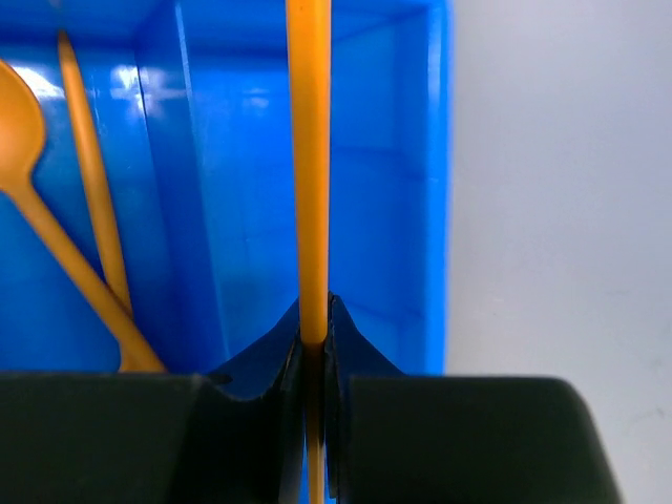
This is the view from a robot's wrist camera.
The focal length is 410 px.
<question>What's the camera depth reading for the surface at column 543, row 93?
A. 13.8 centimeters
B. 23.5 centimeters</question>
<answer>B</answer>
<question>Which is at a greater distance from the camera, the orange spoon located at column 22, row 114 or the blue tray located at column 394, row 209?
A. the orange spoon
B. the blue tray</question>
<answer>B</answer>
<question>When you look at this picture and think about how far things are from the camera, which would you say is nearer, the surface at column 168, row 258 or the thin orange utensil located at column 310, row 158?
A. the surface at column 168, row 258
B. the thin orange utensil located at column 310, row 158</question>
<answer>B</answer>
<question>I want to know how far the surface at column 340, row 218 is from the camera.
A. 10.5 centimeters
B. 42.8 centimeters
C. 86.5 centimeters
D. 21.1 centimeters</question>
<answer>D</answer>
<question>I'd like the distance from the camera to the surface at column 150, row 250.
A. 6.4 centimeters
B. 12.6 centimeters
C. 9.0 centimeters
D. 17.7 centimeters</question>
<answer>D</answer>
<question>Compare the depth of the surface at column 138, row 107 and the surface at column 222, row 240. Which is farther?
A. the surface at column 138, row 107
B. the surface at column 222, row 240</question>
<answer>B</answer>
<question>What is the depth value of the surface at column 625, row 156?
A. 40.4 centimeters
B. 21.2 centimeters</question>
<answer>B</answer>
